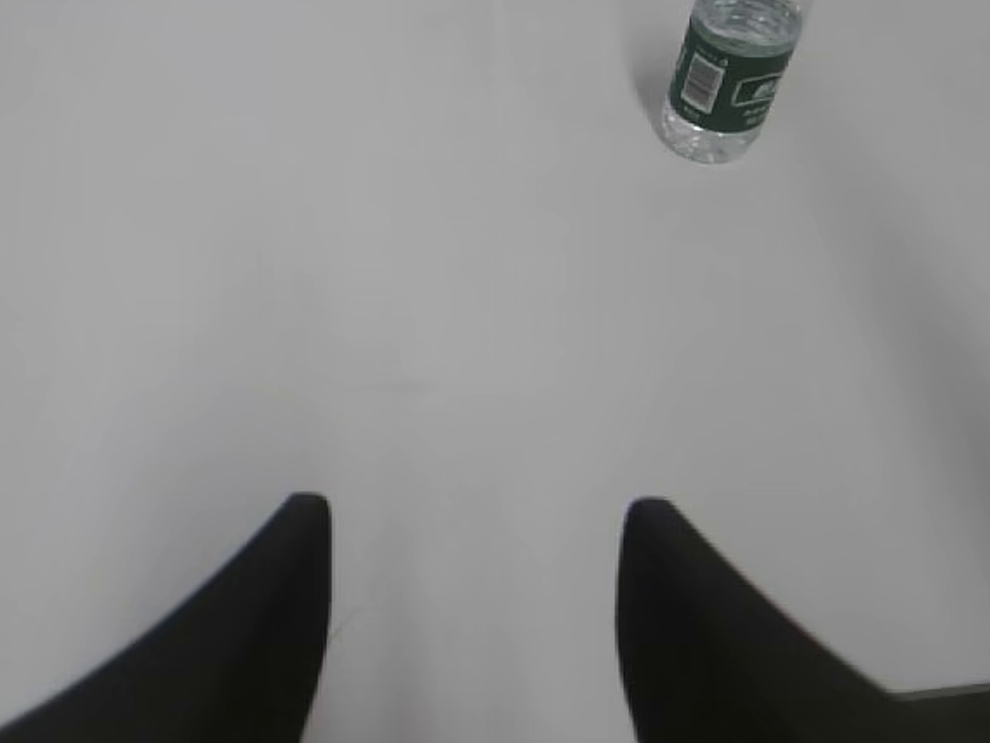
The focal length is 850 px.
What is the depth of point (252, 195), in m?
0.484
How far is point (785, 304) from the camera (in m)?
0.444
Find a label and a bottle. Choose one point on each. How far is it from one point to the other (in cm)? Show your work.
Label: at (721, 91), depth: about 46.9 cm
Bottle: at (752, 4), depth: about 44.5 cm
Gap in the image plane: about 3.9 cm
Depth gap = 46.9 - 44.5 = 2.4 cm
Straight-line distance = sqrt(gap in the image plane^2 + depth gap^2) = sqrt(3.9^2 + 2.4^2) = 4.6 cm
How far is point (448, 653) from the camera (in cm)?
32.8
